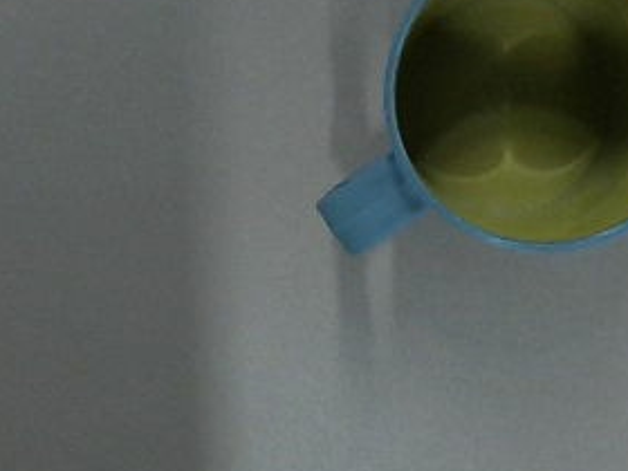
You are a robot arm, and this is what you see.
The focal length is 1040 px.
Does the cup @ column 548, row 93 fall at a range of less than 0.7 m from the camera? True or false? True
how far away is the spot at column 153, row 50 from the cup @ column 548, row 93 About 0.136 m
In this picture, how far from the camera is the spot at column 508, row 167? About 0.353 m
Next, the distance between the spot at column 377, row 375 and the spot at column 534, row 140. About 0.098 m
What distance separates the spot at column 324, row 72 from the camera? About 0.354 m
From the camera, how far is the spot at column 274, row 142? About 0.358 m
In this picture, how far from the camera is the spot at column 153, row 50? About 0.357 m
